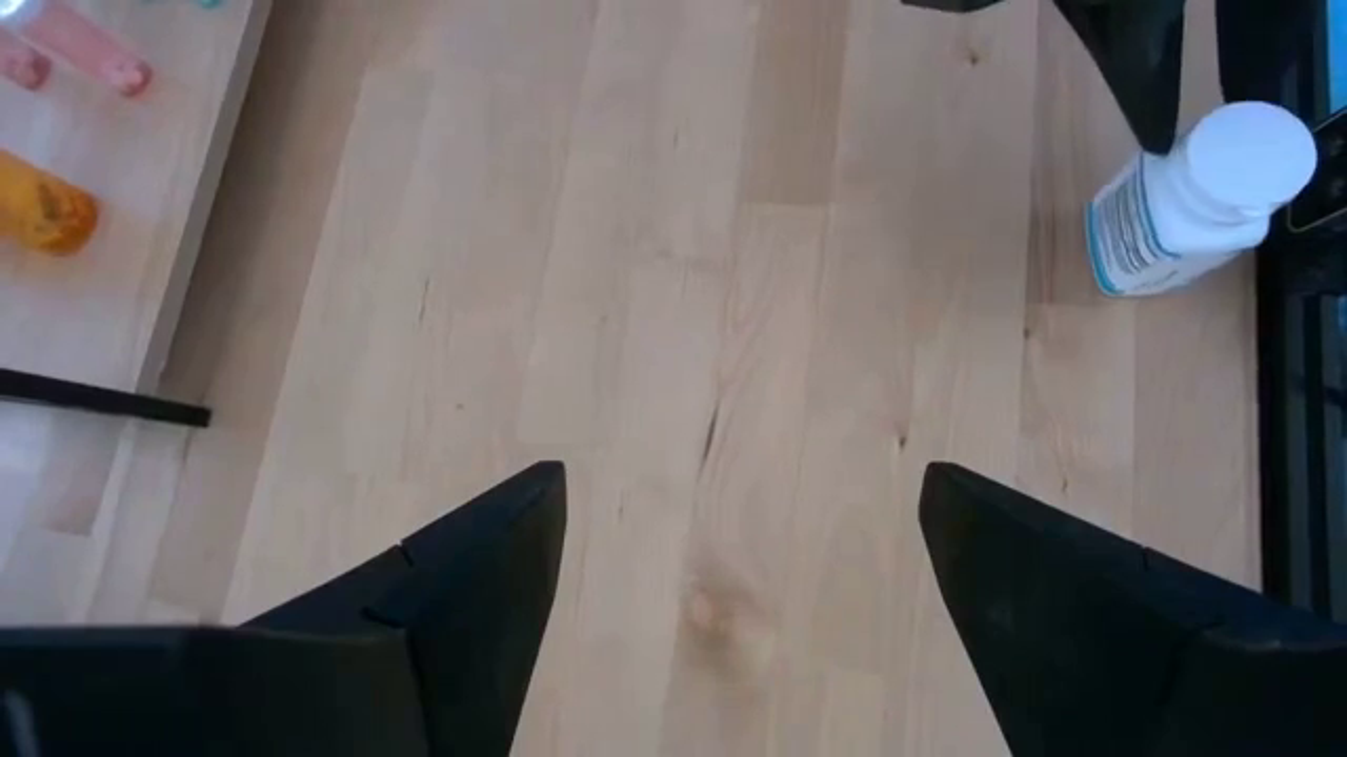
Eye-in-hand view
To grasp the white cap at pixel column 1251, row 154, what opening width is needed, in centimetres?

3.9

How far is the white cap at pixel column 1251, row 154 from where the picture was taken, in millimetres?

228

